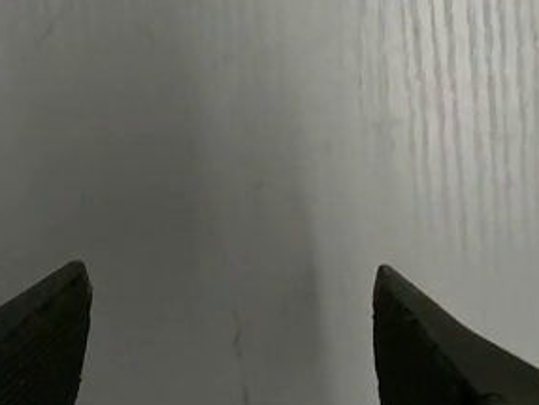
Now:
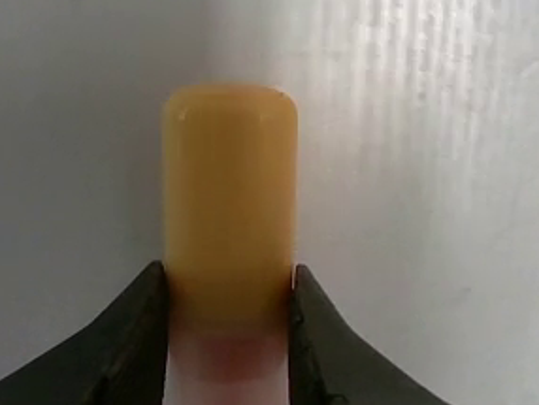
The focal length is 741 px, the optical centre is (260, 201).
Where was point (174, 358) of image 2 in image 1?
moved
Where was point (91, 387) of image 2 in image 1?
on the gripper
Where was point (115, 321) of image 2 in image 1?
on the gripper
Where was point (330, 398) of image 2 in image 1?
on the gripper
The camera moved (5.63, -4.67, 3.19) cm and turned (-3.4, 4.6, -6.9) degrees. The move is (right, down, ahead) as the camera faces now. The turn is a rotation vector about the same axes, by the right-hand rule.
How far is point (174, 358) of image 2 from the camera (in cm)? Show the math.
In image 1: it moved, so can't triangulate
Estimated depth ~ 14.6 cm
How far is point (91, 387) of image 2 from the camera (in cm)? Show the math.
In image 1: it moves with the camera, so can't triangulate
Estimated depth ~ 8.6 cm
